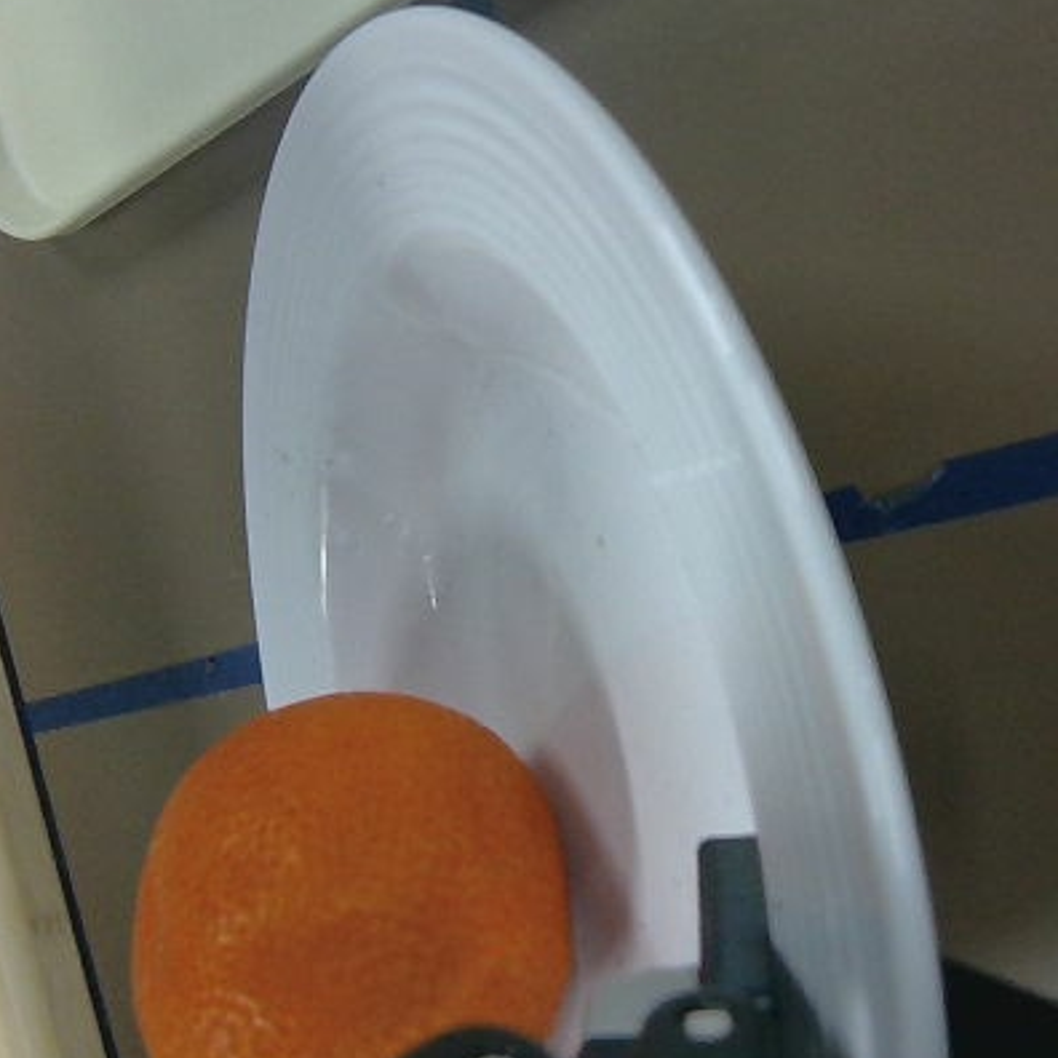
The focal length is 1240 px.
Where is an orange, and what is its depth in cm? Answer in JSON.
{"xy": [351, 899], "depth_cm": 18.5}
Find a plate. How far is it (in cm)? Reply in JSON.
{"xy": [535, 511], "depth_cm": 21.1}
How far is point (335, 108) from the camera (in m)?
0.191
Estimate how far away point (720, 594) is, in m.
0.140
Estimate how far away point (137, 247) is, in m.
0.319
